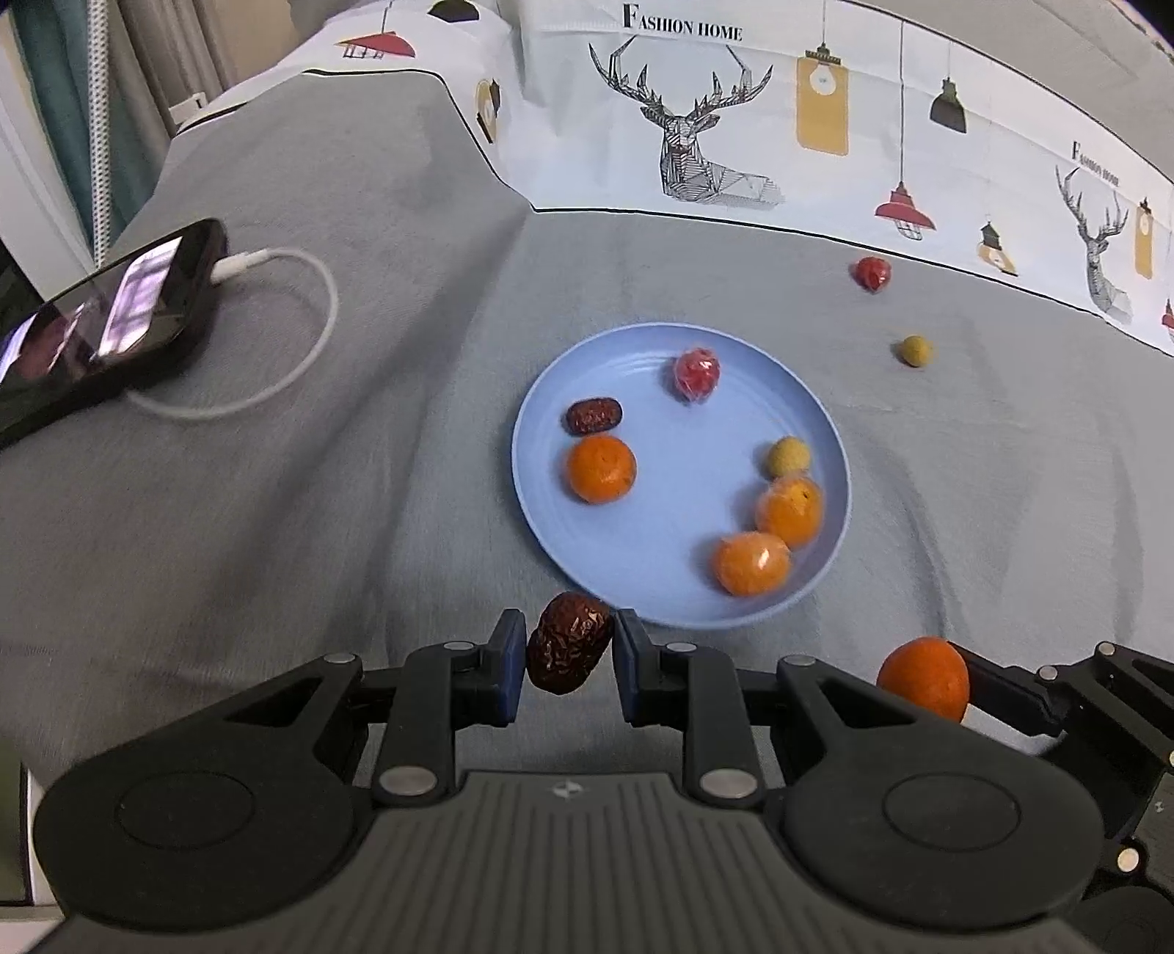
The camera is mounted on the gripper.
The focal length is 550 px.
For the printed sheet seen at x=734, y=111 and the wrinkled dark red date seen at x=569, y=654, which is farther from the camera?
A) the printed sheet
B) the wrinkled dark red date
A) the printed sheet
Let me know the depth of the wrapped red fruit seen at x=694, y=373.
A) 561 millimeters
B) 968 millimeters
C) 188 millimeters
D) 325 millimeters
D) 325 millimeters
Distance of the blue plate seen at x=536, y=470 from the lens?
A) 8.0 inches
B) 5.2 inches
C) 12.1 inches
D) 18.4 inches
C) 12.1 inches
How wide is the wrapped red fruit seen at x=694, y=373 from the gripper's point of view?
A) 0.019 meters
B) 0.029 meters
B) 0.029 meters
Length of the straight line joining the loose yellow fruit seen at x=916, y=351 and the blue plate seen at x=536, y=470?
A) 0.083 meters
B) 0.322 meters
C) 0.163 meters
B) 0.322 meters
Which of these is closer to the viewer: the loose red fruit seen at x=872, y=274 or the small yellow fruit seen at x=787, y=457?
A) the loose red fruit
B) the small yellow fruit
B) the small yellow fruit
